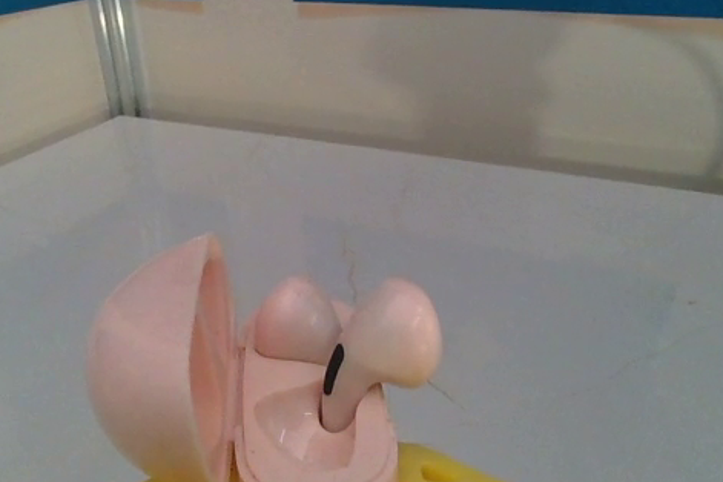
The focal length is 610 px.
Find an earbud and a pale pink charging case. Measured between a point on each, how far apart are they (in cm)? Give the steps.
Earbud: at (390, 343), depth ≈ 7.9 cm
Pale pink charging case: at (188, 401), depth ≈ 6.5 cm
Difference in the image plane ≈ 2.4 cm
Depth difference = 7.9 − 6.5 = 1.4 cm
Straight-line distance = √(difference in the image plane² + depth difference²) = √(2.4² + 1.4²) = 2.8 cm
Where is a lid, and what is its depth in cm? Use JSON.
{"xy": [161, 344], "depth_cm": 6.9}
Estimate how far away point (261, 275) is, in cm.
40.0
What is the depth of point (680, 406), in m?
0.284
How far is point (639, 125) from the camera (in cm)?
54.2
